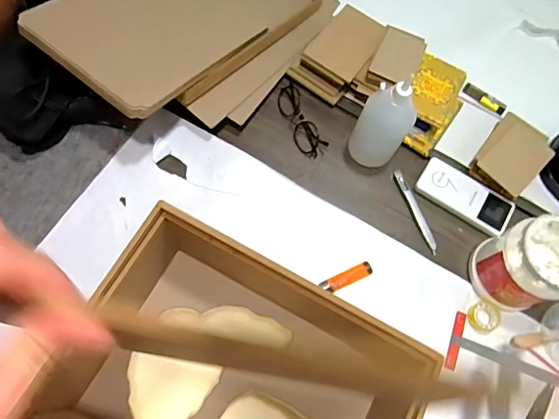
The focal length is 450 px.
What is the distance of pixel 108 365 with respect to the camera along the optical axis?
0.540m

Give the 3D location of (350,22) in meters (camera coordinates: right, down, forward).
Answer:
(0.118, -0.313, 0.753)

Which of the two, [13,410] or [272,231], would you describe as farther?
[272,231]

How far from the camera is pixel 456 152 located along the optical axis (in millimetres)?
745

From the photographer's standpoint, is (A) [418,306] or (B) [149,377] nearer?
(B) [149,377]

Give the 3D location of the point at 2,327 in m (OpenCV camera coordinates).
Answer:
(-0.094, 0.040, 0.152)

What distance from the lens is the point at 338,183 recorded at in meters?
0.733

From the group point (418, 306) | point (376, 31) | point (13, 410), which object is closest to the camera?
point (13, 410)

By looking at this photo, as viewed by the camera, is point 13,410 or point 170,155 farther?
point 170,155

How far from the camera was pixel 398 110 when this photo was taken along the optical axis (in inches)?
24.57

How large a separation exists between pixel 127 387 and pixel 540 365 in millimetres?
558

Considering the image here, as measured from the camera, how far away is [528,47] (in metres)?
0.833

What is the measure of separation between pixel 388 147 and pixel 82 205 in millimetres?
461

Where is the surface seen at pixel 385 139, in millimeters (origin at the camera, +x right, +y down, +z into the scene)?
(156, -103, 664)

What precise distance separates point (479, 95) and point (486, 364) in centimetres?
44.6

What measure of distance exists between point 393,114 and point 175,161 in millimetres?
337

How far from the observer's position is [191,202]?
693 mm

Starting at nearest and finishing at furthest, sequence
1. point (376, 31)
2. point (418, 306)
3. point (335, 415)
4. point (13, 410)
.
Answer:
point (13, 410) → point (335, 415) → point (418, 306) → point (376, 31)

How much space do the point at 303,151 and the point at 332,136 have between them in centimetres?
5.7

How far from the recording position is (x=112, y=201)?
0.673 meters

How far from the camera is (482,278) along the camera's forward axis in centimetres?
66.2

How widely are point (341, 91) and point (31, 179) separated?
1.660 feet

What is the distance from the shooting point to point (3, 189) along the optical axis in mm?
648
